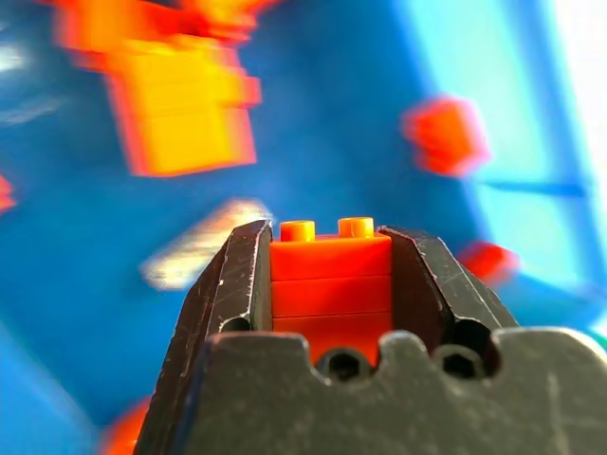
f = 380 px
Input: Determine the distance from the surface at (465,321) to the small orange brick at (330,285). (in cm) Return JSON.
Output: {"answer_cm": 3.8}
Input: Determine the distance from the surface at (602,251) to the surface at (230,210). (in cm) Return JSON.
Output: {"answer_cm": 14.0}
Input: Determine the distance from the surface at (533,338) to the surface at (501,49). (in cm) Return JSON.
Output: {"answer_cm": 11.6}
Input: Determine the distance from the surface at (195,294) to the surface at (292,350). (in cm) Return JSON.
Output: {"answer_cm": 2.4}
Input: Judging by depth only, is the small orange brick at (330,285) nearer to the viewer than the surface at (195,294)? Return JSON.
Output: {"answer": false}
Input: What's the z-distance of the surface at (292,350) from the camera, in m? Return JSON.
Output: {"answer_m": 0.061}
